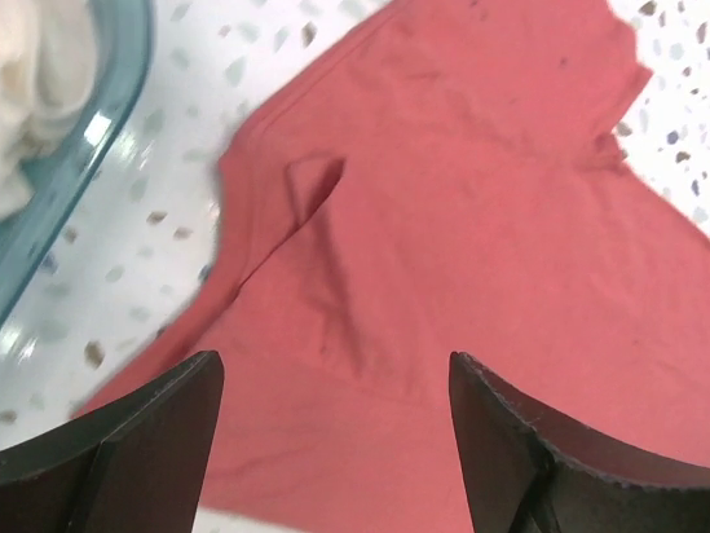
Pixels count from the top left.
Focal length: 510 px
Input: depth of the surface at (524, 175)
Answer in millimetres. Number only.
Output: 390
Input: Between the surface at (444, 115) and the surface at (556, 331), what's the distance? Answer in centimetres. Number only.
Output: 19.9
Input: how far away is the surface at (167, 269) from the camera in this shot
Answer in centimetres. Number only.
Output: 29.3
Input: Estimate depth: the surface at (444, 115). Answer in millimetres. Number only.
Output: 359
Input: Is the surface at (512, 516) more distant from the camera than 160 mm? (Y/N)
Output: N
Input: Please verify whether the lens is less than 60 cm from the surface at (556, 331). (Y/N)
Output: Y
